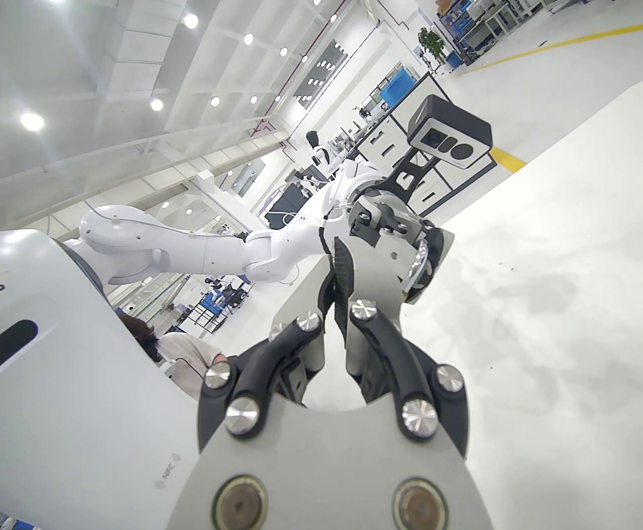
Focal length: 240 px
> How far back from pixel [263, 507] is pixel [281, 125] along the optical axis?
Around 238.0 inches.
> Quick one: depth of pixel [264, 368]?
Around 2.7 inches.
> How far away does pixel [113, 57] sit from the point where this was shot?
Around 97.3 inches.
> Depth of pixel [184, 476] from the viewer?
Around 10.8 inches.
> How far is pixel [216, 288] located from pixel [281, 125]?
Around 170.4 inches.
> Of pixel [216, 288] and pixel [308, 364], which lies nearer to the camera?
Pixel [308, 364].
